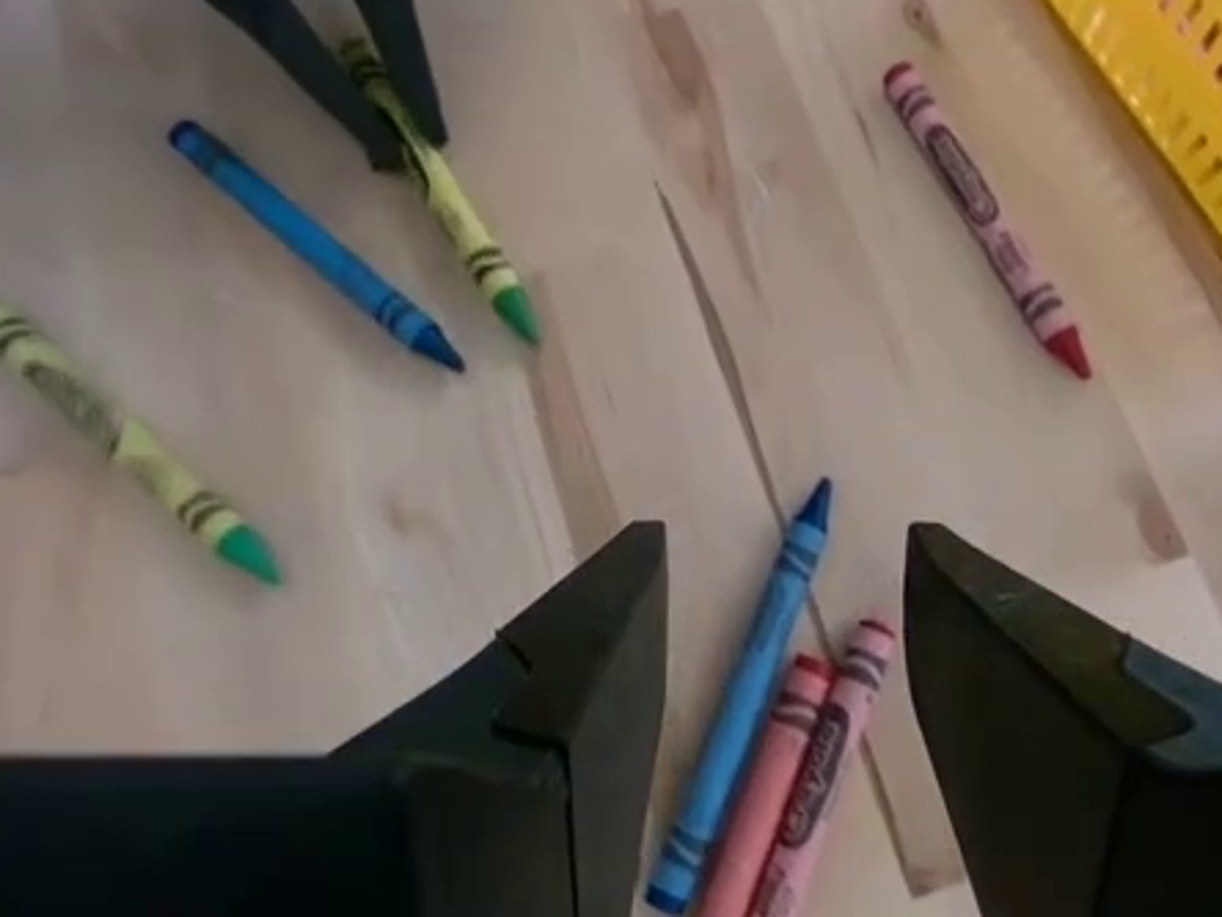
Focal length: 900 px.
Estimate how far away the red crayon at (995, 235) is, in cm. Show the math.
Actual size ≈ 9.3 cm
Opposite edges: (889, 68), (1086, 379)
Apparent size = √((1086 - 889)² + (379 - 68)²) = 368 px
Depth = focal length × actual size / apparent size = 900 × 9.3 / 368 = 22.7 cm
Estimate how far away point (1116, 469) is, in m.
0.207
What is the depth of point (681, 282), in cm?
21.4
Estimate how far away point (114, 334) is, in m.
0.201
